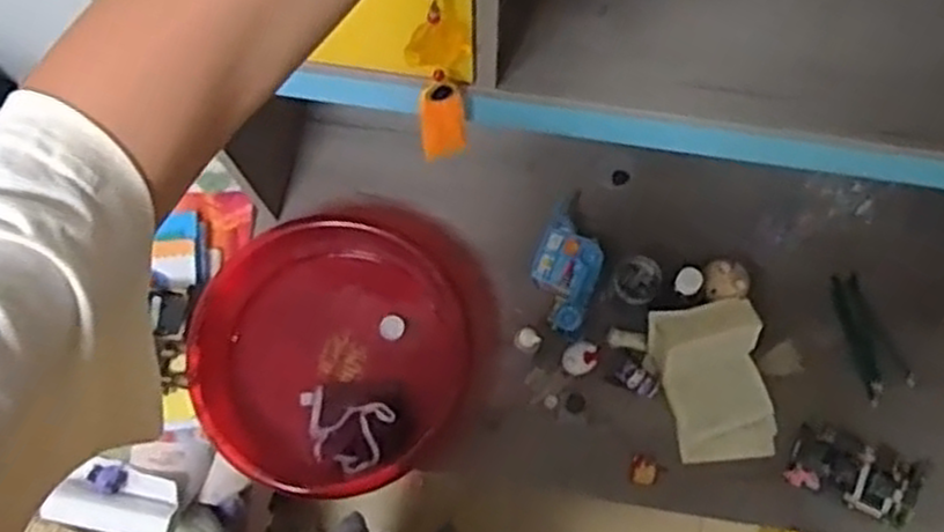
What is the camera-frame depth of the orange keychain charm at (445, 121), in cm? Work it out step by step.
Edges: (439, 81), (446, 156)
Physical size across the view ≈ 6.6 cm
Apparent size = √((446 − 439)² + (156 − 81)²) = 75 px
Focal length ≈ 850 px
Depth = focal length × physical size / apparent size = 850 × 6.6 / 75 = 74.8 cm
